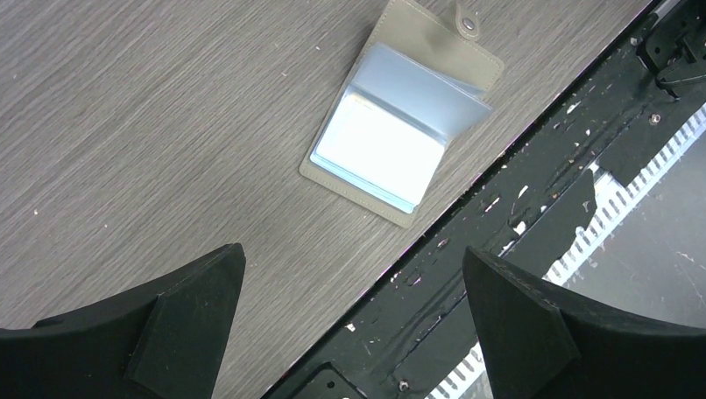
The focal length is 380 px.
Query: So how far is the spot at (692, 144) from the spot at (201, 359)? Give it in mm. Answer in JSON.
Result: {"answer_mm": 486}
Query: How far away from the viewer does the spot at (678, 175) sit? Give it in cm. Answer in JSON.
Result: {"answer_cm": 37.7}
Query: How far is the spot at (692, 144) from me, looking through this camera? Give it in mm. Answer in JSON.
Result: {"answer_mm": 379}
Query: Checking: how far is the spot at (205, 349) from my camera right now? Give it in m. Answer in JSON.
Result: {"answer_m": 0.111}
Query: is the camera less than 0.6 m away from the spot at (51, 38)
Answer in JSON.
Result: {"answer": true}
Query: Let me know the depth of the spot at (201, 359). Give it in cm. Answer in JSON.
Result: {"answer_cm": 10.9}
